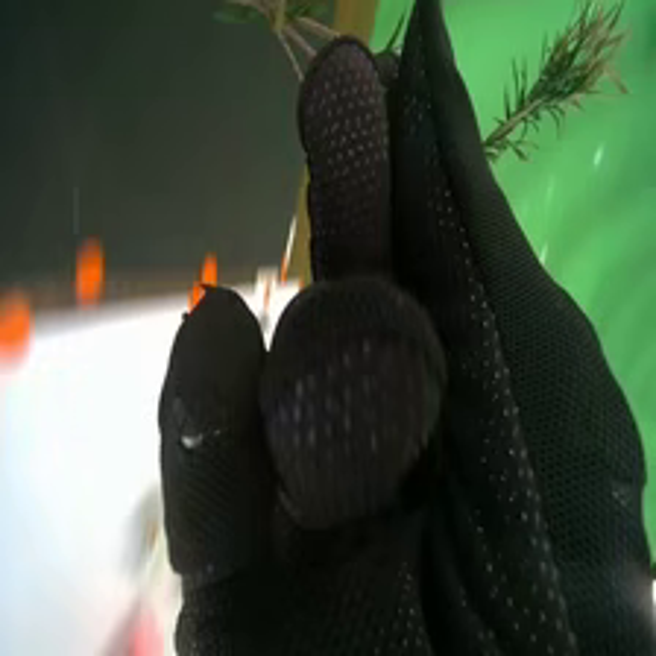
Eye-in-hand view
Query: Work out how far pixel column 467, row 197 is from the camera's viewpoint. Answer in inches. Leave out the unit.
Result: 2.6
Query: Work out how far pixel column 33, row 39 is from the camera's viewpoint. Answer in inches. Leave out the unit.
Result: 4.7
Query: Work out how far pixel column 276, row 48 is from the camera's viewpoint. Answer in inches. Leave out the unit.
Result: 10.1
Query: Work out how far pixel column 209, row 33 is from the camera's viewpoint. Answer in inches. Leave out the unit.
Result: 7.6
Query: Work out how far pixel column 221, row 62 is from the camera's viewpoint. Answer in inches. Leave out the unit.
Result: 8.1
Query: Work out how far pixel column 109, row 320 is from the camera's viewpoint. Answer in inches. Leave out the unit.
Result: 7.0
